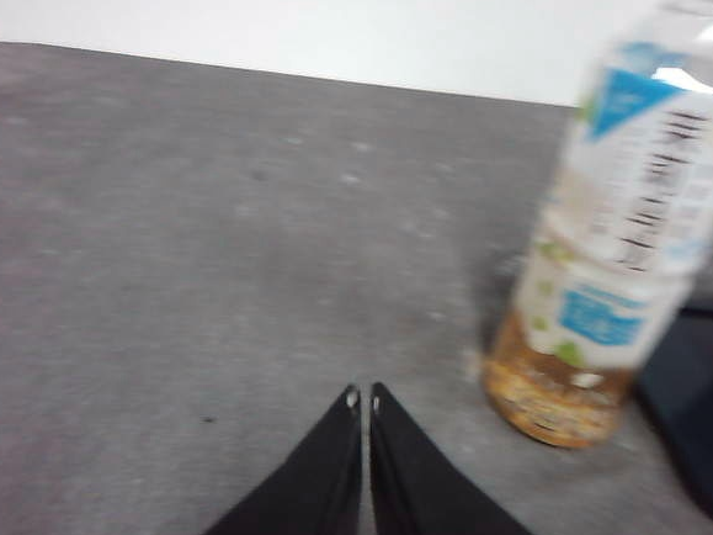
The range from the camera to the jasmine tea bottle near column 604, row 243 is 21 centimeters.
The camera is separated from pixel column 509, row 84 by 70 centimeters.
In the real scene, the jasmine tea bottle near column 604, row 243 and pixel column 225, row 330 are separated by 19 centimeters, point to point.
In camera coordinates, pixel column 608, row 1 has a depth of 65 centimeters.
From the camera's viewpoint, the farther of pixel column 347, row 95 and pixel column 358, row 401 is pixel column 347, row 95.
From where the picture was taken, pixel column 17, row 418 is about 24 centimeters away.
In camera coordinates, pixel column 511, row 443 has a depth of 27 centimeters.
The camera's distance to pixel column 225, row 330 comes out to 30 centimeters.
